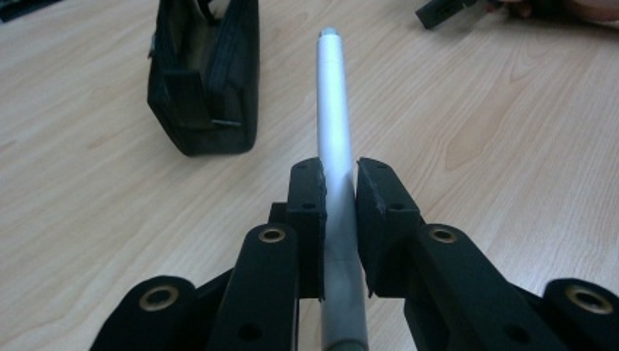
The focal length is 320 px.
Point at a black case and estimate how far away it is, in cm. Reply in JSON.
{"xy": [186, 98], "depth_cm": 17.5}
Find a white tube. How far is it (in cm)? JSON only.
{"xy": [345, 329], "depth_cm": 8.3}
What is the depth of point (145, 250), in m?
0.198
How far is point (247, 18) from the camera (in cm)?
22.5
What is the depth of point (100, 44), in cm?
33.1
